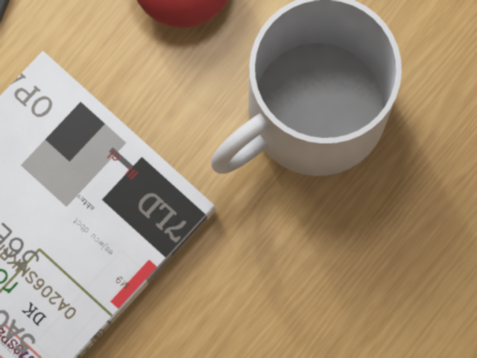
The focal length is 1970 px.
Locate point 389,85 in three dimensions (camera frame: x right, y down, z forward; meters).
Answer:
(0.087, -0.054, 1.135)

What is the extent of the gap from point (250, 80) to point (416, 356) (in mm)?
203

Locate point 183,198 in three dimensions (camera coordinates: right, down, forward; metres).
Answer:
(-0.032, 0.012, 1.164)

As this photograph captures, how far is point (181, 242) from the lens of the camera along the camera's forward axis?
45.69 inches

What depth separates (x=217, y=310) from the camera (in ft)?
3.848

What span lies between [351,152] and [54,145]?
179 mm

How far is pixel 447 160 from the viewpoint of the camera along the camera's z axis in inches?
46.76

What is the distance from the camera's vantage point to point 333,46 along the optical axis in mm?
1195

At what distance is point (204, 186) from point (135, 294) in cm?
7.9

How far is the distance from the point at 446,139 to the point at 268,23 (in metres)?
0.159

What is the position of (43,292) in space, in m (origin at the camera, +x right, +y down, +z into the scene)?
(-0.114, 0.067, 1.155)

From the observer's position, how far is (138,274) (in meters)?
1.156

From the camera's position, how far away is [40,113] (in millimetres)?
1172

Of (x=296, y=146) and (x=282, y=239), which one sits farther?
(x=282, y=239)

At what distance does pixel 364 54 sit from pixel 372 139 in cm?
7.0

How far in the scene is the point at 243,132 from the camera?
1096 millimetres

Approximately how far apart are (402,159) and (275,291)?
0.364ft

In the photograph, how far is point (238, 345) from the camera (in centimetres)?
116.9

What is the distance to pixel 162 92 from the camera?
119.5 centimetres
